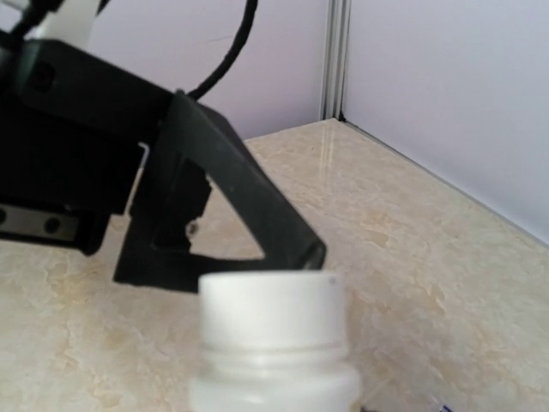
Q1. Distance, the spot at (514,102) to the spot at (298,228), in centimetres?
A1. 59.7

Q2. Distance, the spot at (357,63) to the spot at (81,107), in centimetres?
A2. 79.1

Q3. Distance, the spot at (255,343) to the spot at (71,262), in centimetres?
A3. 50.7

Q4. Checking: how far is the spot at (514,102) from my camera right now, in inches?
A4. 22.4

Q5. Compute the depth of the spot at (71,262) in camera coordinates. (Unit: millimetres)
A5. 511

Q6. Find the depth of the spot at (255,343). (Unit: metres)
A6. 0.068

